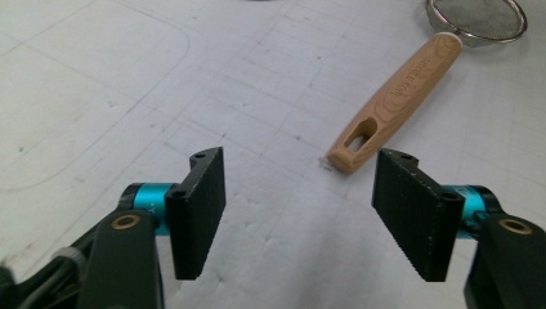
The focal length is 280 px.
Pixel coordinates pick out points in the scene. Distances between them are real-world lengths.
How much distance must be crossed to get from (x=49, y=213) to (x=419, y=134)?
0.192 metres

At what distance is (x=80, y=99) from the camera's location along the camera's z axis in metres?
0.162

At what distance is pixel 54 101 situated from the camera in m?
0.160

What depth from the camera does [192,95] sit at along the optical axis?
0.550ft

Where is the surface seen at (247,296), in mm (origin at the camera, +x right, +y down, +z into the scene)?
(-10, 57, 112)

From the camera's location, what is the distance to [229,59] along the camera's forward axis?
0.186 meters

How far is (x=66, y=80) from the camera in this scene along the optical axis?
16.9cm

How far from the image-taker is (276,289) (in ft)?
0.374

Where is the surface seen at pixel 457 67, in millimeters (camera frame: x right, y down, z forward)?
(129, -61, 194)

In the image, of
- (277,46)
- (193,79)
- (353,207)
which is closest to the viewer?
(353,207)

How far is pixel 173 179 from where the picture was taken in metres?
0.138

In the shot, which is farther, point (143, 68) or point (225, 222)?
point (143, 68)

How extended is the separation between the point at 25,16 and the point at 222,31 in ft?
0.466

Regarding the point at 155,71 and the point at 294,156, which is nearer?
the point at 294,156

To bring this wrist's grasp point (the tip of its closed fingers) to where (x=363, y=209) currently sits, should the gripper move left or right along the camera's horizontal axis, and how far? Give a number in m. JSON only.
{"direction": "right", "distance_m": 0.034}

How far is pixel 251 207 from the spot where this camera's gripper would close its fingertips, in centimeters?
3.2

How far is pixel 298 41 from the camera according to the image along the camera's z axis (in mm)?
200

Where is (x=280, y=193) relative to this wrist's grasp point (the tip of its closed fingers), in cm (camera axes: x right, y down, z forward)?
(-0.6, 1.2, 2.3)

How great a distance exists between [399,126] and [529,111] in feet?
0.323

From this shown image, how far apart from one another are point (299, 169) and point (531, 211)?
0.383 feet

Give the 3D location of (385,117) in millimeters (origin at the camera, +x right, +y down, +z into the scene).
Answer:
(58, -19, 144)

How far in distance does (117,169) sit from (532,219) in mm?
206

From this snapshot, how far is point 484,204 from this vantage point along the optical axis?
0.074 m

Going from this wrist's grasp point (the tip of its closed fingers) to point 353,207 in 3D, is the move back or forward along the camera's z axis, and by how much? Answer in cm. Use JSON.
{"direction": "forward", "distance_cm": 2.1}

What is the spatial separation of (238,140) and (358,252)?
0.266 ft

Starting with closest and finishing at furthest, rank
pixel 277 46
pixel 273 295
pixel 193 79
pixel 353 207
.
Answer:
1. pixel 273 295
2. pixel 353 207
3. pixel 193 79
4. pixel 277 46

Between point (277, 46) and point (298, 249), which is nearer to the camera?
point (298, 249)
